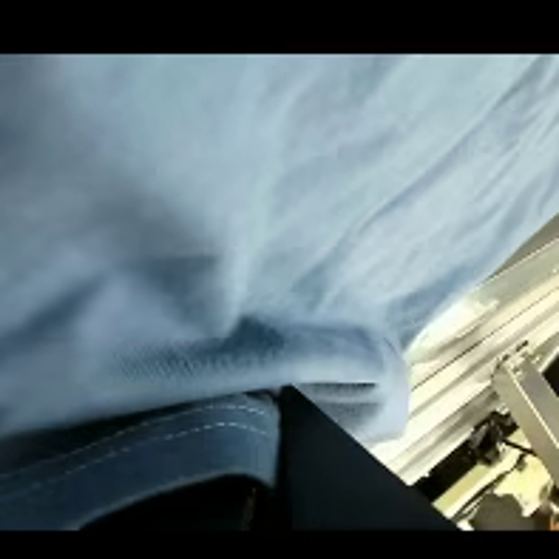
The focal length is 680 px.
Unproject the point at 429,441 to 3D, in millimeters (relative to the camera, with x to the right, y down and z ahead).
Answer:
(112, 121, 507)

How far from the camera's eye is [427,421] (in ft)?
1.252

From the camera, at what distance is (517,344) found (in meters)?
0.420

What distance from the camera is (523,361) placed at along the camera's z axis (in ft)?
1.365

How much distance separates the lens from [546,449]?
37.4 cm

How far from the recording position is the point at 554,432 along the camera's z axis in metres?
0.377

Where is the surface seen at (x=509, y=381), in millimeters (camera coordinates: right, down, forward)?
(136, 60, 402)

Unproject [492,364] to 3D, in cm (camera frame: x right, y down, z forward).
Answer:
(12.8, 5.1, 40.9)

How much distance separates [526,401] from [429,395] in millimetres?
58

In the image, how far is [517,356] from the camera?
1.360 feet

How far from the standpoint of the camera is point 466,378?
1.311 feet

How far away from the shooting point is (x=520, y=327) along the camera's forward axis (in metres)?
0.428

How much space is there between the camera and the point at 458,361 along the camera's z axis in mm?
397
